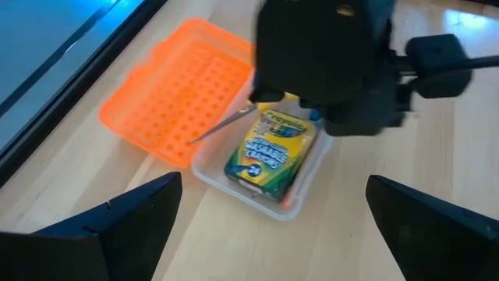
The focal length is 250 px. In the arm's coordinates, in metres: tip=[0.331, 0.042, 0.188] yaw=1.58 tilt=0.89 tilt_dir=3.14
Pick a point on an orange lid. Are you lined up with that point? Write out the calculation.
Orange lid: at (175, 105)
Spot straight below the gripper: (258, 253)
Offset right in the picture ≈ -0.116 m
Offset up in the picture ≈ 0.193 m
Picture right, in the arm's axes = (cos(yaw), sin(yaw)) = (cos(1.58), sin(1.58)) = (-0.009, 1.000)
Picture up, in the arm's axes = (-sin(yaw), cos(yaw)) = (-1.000, -0.009)
Move = offset right × picture right + offset up × picture up = -0.116 × (-0.009, 1.000) + 0.193 × (-1.000, -0.009) = (-0.192, -0.118) m
Goal = tip + move = (0.331, 0.042) + (-0.192, -0.118) = (0.139, -0.076) m
Length of the move = √((-0.192)² + (-0.118)²) = 0.225 m
Lined up (within 0.02 m)? 0.225 ≥ 0.02, so no
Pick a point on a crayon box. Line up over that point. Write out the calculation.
Crayon box: at (271, 153)
Spot straight below the gripper: (258, 253)
Offset right in the picture ≈ 0.017 m
Offset up in the picture ≈ 0.109 m
Picture right, in the arm's axes = (cos(yaw), sin(yaw)) = (cos(1.58), sin(1.58)) = (-0.009, 1.000)
Picture up, in the arm's axes = (-sin(yaw), cos(yaw)) = (-1.000, -0.009)
Move = offset right × picture right + offset up × picture up = 0.017 × (-0.009, 1.000) + 0.109 × (-1.000, -0.009) = (-0.109, 0.016) m
Goal = tip + move = (0.331, 0.042) + (-0.109, 0.016) = (0.222, 0.058) m
Length of the move = √((-0.109)² + 0.016²) = 0.110 m
Already lined up (within 0.02 m)? 0.110 ≥ 0.02, so no
